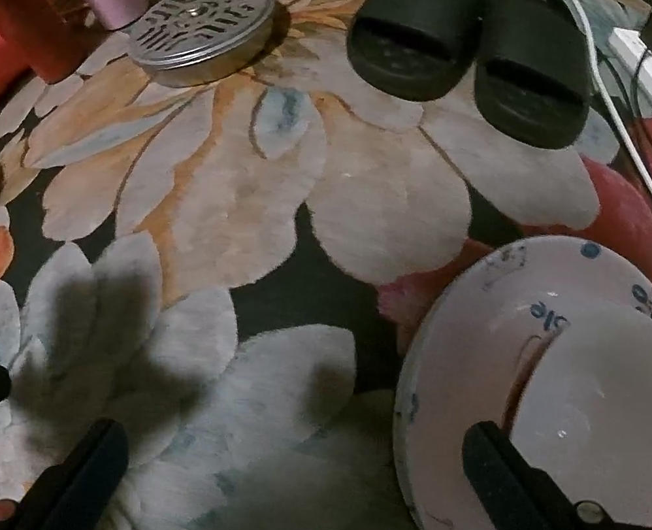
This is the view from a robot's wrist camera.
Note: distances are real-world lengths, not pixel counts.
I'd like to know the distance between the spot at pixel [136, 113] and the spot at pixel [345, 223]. ~0.216 meters
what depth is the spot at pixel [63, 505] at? ~0.061 meters
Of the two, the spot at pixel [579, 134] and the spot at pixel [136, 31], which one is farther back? the spot at pixel [136, 31]
